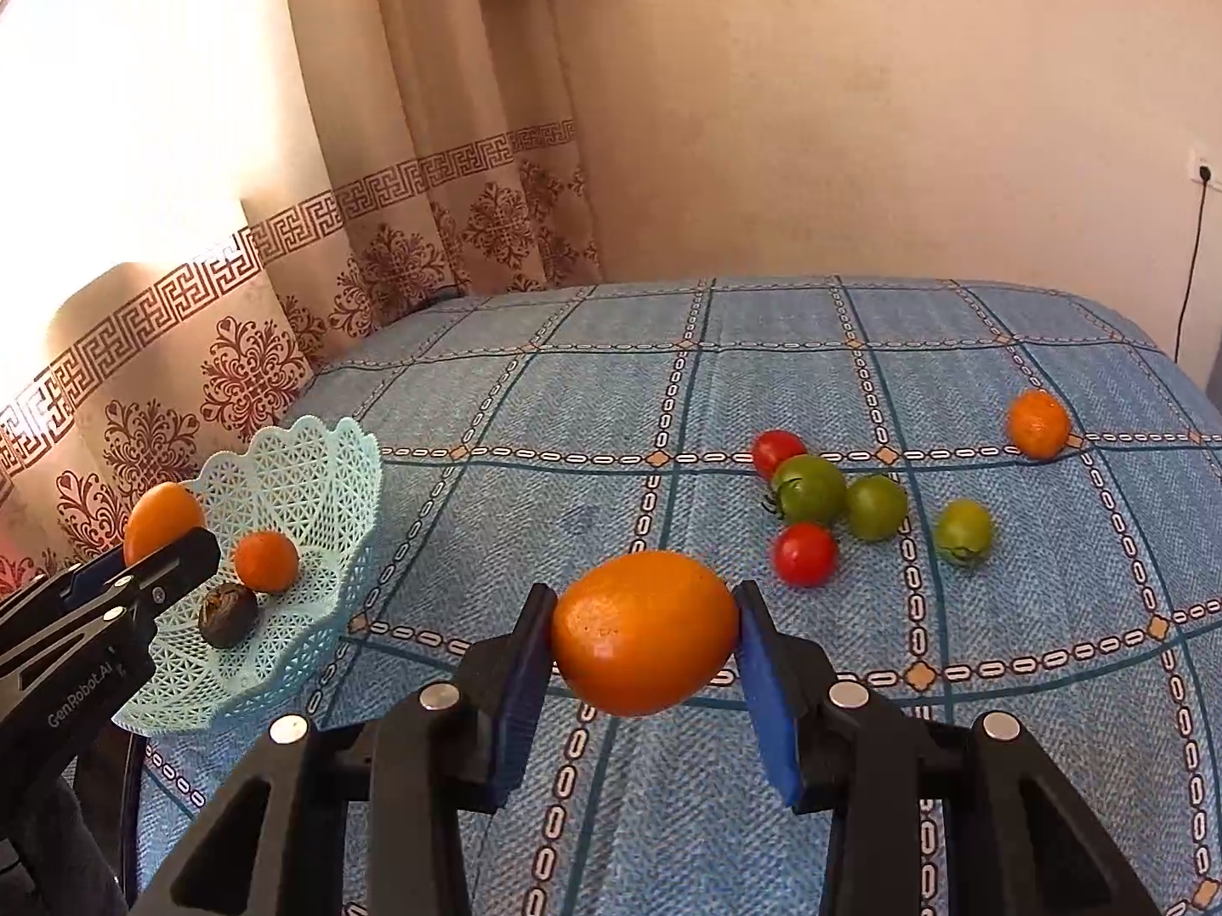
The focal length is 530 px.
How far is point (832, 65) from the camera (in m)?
0.744
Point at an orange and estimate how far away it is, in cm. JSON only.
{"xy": [641, 632], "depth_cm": 9.8}
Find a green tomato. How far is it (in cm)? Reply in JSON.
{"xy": [811, 490], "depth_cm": 22.0}
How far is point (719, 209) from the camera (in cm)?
99.9
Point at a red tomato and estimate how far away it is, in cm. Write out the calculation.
Position in the image: (802, 552)
Endpoints: (804, 523), (804, 586)
Size in pixels = 586 - 523 = 63 px
Actual size ≈ 2.6 cm
Depth = focal length × actual size / size in pixels = 530 × 2.6 / 63 = 21.9 cm
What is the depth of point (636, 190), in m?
1.014
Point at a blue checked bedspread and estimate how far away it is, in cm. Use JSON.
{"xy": [628, 851], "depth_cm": 13.7}
